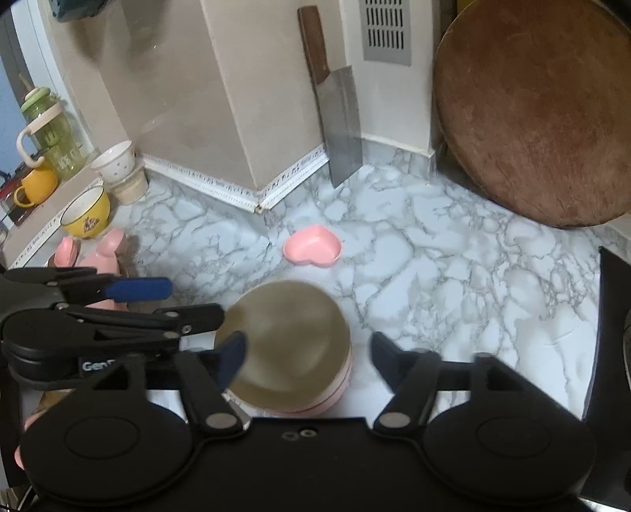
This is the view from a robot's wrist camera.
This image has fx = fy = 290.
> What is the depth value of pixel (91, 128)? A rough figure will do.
20 in
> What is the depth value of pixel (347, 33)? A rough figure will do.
14 in
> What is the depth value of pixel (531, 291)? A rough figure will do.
12 in
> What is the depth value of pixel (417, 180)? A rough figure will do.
19 in
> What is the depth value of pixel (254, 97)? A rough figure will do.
12 in
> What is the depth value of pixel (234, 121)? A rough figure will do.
12 in
